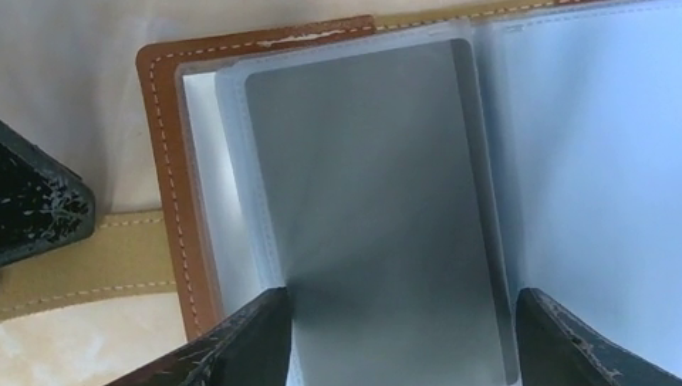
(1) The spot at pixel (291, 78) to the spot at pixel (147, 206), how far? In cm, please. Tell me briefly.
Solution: About 5.2 cm.
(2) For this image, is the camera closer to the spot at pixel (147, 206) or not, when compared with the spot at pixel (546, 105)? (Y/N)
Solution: N
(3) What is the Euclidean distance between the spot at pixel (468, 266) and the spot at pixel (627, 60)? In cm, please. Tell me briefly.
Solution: approx 6.1 cm
